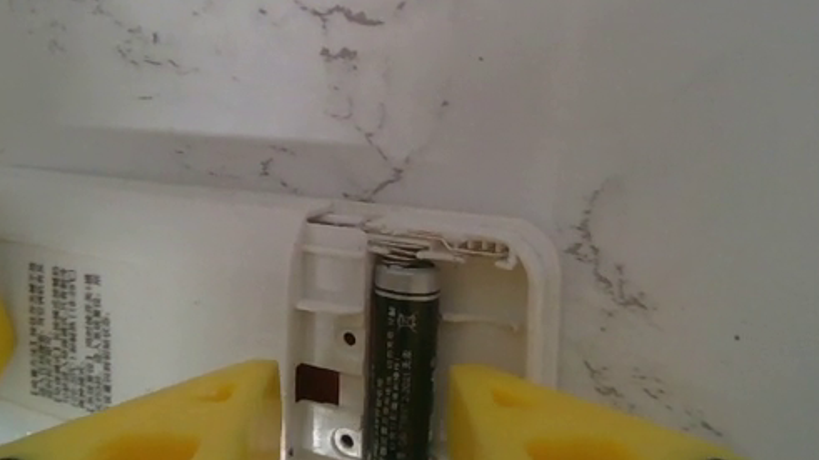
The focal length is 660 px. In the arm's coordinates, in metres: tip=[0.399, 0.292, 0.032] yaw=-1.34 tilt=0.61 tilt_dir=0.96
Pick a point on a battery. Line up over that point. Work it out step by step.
Battery: pixel (402, 387)
Going straight down, the gripper lands at: (372, 388)
Error right in the picture: about 0.004 m
Error up in the picture: about 0.000 m
Picture right, in the arm's axes = (cos(yaw), sin(yaw)) = (cos(-1.34), sin(-1.34)) = (0.229, -0.973)
Picture up, in the arm's axes = (-sin(yaw), cos(yaw)) = (0.973, 0.229)
Move = error right * picture right + error up * picture up = 0.004 * (0.229, -0.973) + 0.000 * (0.973, 0.229) = (0.001, -0.004) m
Target = tip + move = (0.399, 0.292) + (0.001, -0.004) = (0.400, 0.288) m
Length of the move = sqrt(0.001^2 + (-0.004)^2) = 0.004 m
Already lined up (within 0.02 m)? 0.004 < 0.02, so yes
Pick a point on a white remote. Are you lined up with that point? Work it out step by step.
White remote: pixel (144, 254)
Going straight down, the gripper lands at: (372, 388)
Error right in the picture: about -0.041 m
Error up in the picture: about 0.017 m
Picture right, in the arm's axes = (cos(yaw), sin(yaw)) = (cos(-1.34), sin(-1.34)) = (0.229, -0.973)
Picture up, in the arm's axes = (-sin(yaw), cos(yaw)) = (0.973, 0.229)
Move = error right * picture right + error up * picture up = -0.041 * (0.229, -0.973) + 0.017 * (0.973, 0.229) = (0.007, 0.044) m
Target = tip + move = (0.399, 0.292) + (0.007, 0.044) = (0.406, 0.336) m
Length of the move = sqrt(0.007^2 + 0.044^2) = 0.045 m
Lined up (within 0.02 m)? 0.045 >= 0.02, so no
